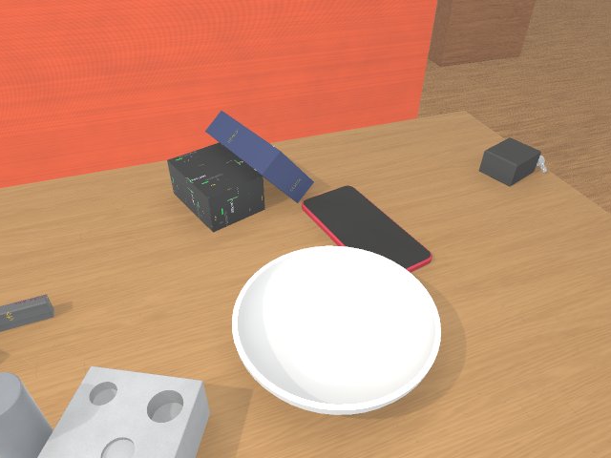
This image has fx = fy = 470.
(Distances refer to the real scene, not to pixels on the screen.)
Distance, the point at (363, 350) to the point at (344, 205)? 205 mm.
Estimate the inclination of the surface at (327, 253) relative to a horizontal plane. 72 degrees.
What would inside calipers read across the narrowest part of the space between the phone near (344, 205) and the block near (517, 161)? 177 mm.
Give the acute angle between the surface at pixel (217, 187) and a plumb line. 90 degrees.
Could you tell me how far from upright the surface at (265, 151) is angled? 51 degrees.
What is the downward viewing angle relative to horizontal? 39 degrees.
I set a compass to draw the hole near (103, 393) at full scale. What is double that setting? 18 mm.
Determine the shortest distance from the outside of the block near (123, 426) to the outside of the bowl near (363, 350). 31 mm.
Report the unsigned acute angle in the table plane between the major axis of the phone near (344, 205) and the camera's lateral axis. 59 degrees.
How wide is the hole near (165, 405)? 24 mm.
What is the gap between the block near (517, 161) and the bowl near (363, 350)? 264 mm.
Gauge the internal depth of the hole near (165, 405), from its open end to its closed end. 16 mm.
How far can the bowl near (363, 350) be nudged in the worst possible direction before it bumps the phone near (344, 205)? 22 mm.
